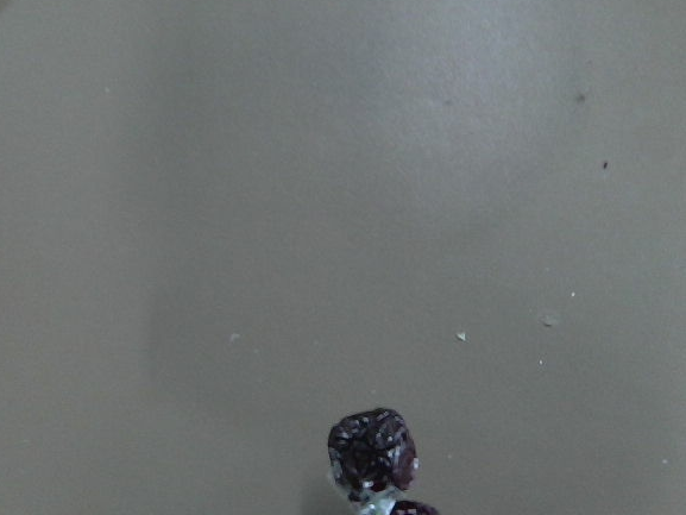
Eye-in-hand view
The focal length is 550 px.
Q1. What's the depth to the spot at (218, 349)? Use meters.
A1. 0.221

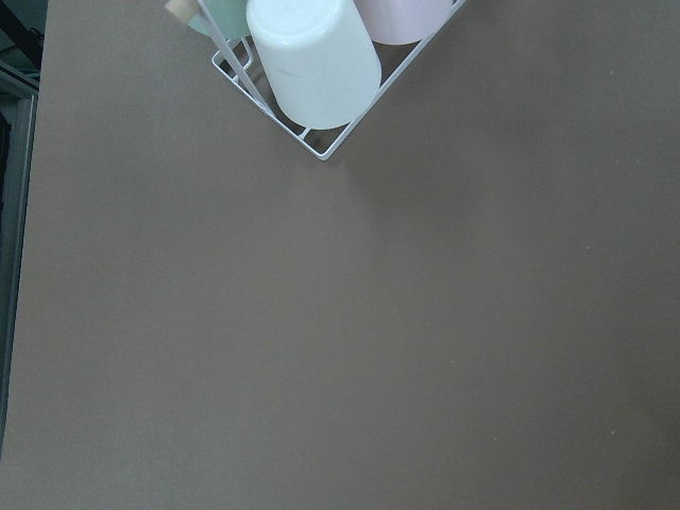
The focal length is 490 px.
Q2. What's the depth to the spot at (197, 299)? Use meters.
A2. 0.423

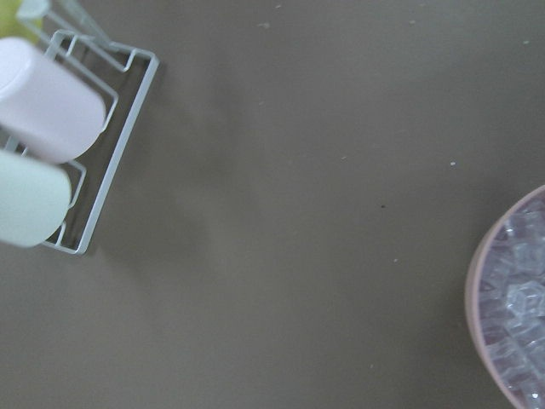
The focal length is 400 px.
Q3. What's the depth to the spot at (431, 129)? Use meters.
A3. 0.405

